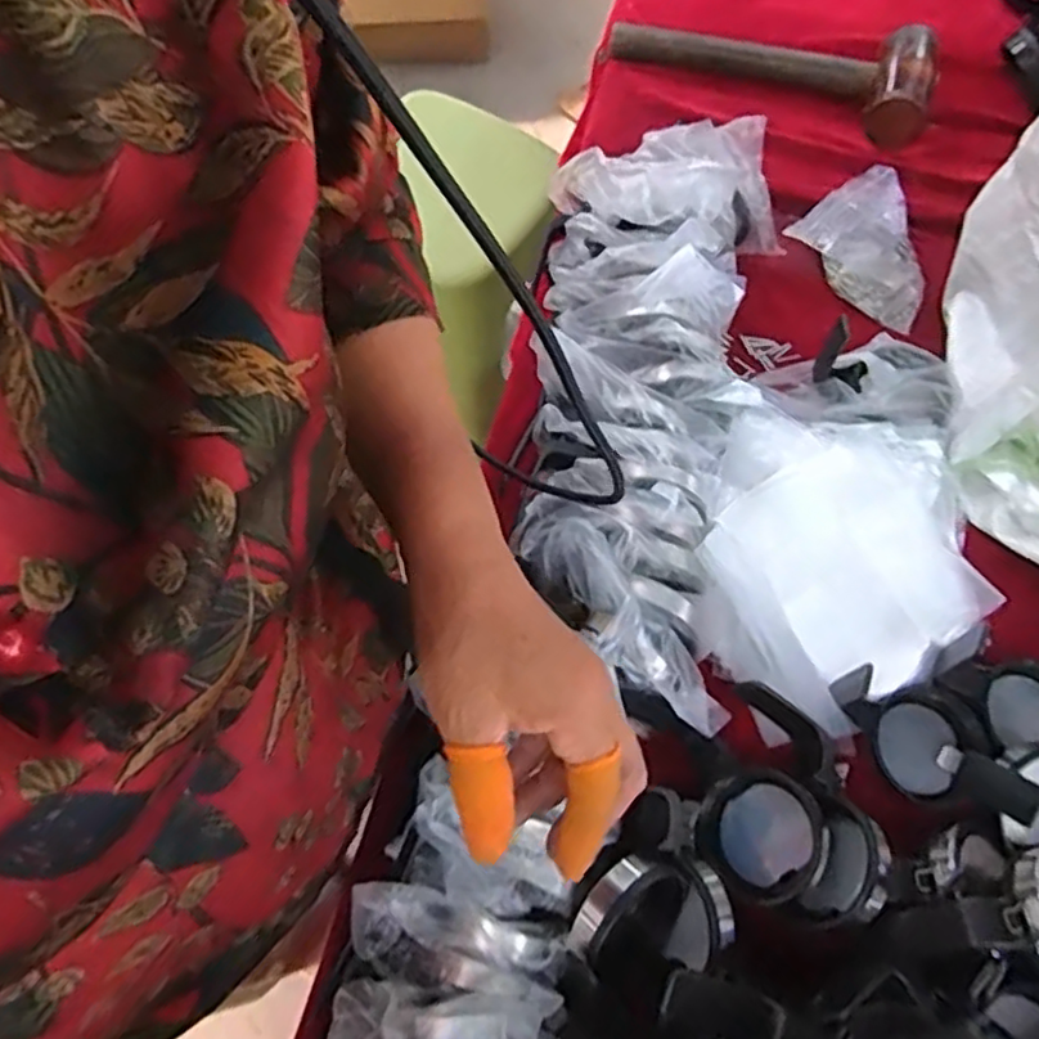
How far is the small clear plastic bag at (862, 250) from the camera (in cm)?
64.7
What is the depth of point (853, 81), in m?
0.70
